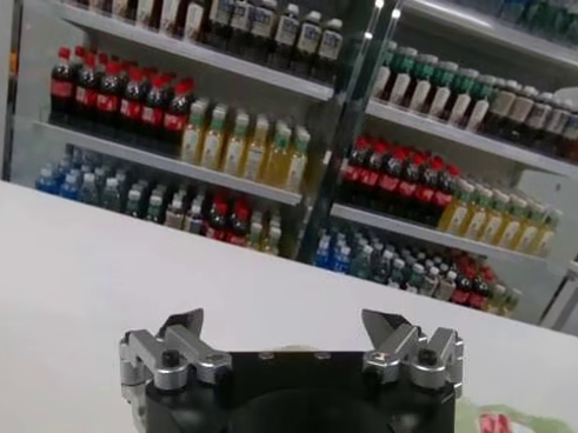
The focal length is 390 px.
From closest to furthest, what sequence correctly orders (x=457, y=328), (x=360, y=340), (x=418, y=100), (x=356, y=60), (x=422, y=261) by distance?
(x=360, y=340) → (x=457, y=328) → (x=356, y=60) → (x=418, y=100) → (x=422, y=261)

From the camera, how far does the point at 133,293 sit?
427 millimetres

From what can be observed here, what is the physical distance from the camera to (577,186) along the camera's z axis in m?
1.49

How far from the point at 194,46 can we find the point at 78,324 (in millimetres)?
1009

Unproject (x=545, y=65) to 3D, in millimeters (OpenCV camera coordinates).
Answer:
(945, -558, 1478)

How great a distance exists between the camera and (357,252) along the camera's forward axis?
1457mm

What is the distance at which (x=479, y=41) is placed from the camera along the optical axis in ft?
4.71

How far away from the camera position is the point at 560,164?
142.2 centimetres

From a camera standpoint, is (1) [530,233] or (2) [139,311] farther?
(1) [530,233]

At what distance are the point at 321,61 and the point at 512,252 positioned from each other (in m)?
0.98

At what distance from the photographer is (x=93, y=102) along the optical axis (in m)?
1.18

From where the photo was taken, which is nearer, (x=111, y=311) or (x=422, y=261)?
(x=111, y=311)

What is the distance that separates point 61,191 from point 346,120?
0.94 metres

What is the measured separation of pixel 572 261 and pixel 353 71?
39.63 inches

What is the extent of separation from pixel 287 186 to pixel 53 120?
788 millimetres

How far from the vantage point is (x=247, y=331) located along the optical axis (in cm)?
43.5

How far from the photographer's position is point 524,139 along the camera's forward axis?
1424mm

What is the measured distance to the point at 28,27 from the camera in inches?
40.86

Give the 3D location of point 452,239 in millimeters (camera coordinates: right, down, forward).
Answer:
(586, 83, 1423)

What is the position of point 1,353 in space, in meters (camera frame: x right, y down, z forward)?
(-0.236, 0.112, 0.299)

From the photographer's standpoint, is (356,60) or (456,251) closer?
(356,60)

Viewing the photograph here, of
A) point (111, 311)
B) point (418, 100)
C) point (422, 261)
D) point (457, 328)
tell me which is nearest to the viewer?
point (111, 311)

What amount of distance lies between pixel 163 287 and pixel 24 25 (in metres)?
1.01
